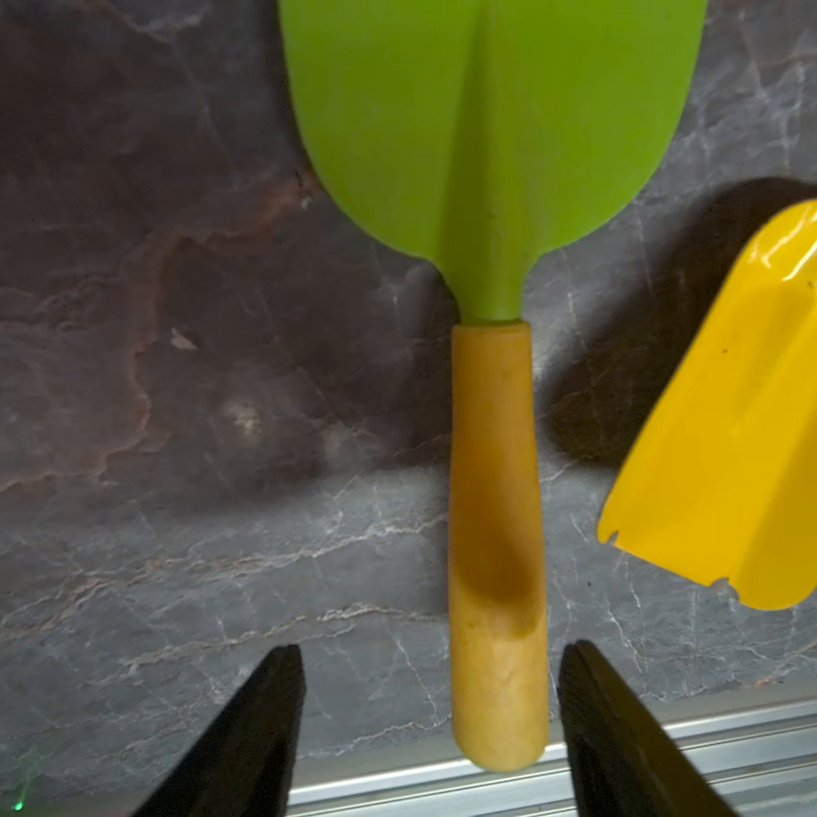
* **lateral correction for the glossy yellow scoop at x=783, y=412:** right
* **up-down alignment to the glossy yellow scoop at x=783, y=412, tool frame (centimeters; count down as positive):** -3.3
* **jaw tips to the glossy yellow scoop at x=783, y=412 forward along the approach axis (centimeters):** 4.3
